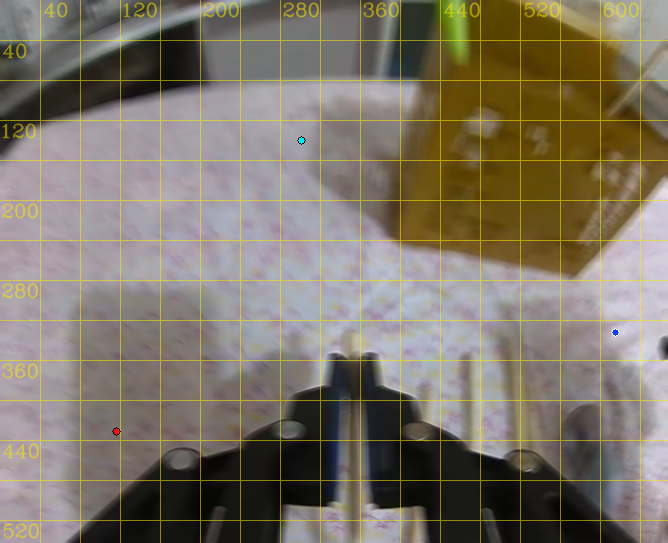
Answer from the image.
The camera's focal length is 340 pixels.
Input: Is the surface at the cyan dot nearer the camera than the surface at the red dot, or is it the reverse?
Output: The surface at the red dot
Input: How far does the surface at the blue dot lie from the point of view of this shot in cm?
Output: 19.1 centimetres
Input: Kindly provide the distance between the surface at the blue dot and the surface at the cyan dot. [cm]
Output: 28.8 centimetres
